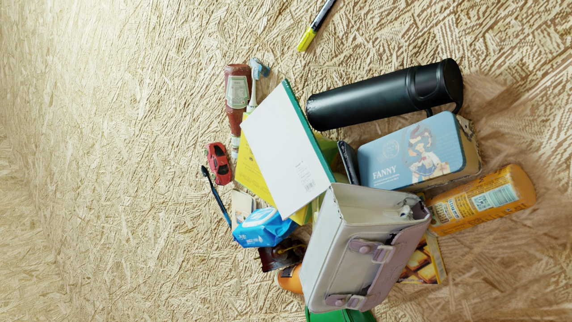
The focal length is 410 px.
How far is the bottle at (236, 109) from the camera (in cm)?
88.9
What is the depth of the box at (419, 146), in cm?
60.2
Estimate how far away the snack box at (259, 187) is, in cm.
80.4
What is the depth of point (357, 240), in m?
0.56
